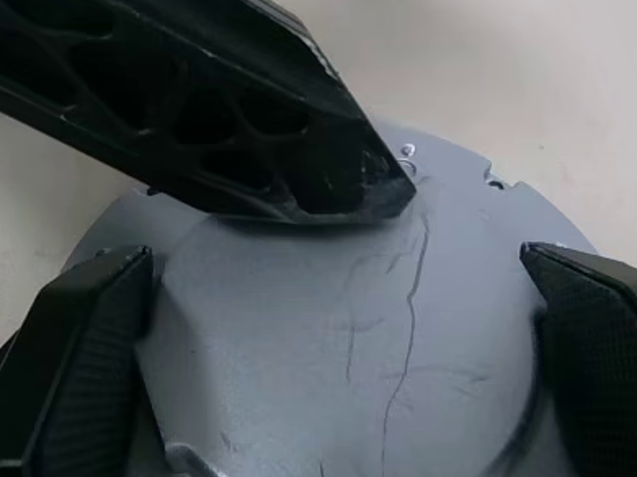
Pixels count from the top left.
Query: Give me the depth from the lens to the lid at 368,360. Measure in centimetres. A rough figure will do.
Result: 9 centimetres
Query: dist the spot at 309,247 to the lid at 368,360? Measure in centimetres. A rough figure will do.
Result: 2 centimetres
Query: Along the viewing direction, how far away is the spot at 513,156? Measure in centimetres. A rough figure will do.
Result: 14 centimetres
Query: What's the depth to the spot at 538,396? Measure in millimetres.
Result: 94 millimetres
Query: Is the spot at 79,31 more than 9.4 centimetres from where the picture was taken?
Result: no
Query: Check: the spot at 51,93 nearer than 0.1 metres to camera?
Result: yes
